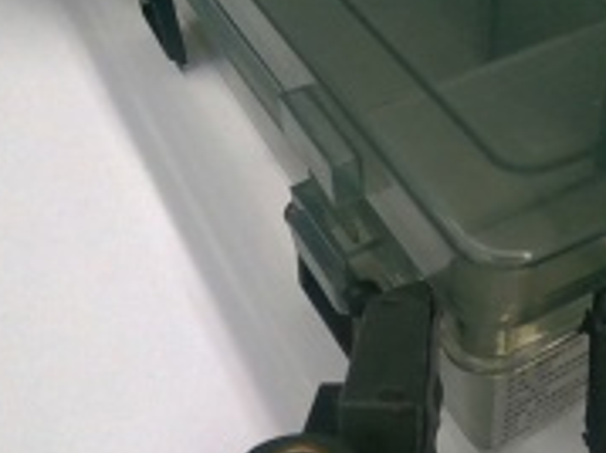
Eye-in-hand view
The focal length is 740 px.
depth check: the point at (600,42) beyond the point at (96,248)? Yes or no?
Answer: No.
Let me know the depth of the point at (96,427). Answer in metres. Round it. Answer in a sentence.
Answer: The depth is 0.15 meters.
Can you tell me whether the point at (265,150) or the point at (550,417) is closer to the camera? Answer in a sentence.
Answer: The point at (550,417) is closer to the camera.
